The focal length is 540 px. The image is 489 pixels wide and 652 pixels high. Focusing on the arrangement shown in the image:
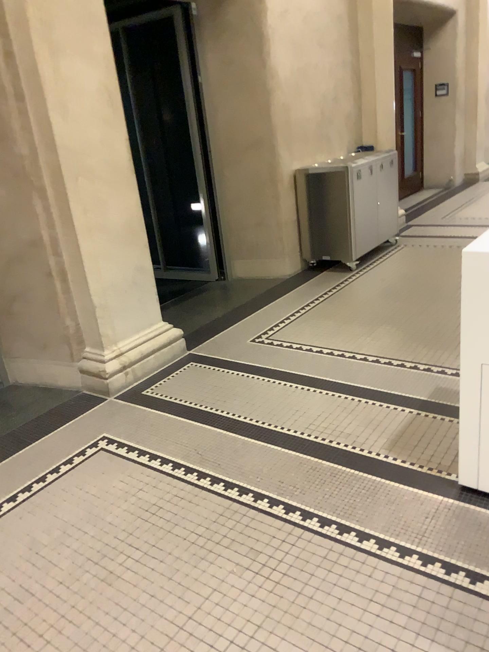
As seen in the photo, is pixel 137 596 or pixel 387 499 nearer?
pixel 137 596

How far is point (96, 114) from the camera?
315 centimetres

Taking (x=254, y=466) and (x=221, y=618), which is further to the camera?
(x=254, y=466)

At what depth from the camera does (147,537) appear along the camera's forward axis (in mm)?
2133

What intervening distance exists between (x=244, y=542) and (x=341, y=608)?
1.48ft

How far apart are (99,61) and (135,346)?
1729 millimetres

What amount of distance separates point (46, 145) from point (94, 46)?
0.65 metres

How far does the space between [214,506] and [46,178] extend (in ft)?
6.66

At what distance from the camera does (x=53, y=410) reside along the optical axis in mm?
3289

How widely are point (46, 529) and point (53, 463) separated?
49 cm

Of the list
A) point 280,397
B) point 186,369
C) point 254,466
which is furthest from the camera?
point 186,369

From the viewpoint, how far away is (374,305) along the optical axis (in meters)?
4.23

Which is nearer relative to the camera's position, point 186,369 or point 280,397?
point 280,397

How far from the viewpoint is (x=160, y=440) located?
2.81 meters

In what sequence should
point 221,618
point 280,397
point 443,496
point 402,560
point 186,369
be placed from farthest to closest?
point 186,369 > point 280,397 > point 443,496 > point 402,560 > point 221,618

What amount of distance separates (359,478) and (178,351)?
182 cm

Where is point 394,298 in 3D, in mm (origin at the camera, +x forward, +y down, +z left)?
(4328, -167, -1212)

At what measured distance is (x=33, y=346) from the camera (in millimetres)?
3545

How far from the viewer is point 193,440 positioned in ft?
9.09

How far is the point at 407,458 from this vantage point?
2396 millimetres

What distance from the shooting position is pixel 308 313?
4.27 metres

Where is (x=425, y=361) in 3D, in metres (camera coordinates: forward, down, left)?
(3.21, 0.25, -1.08)

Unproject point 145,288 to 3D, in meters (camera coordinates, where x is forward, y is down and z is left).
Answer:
(3.68, -0.21, 0.67)
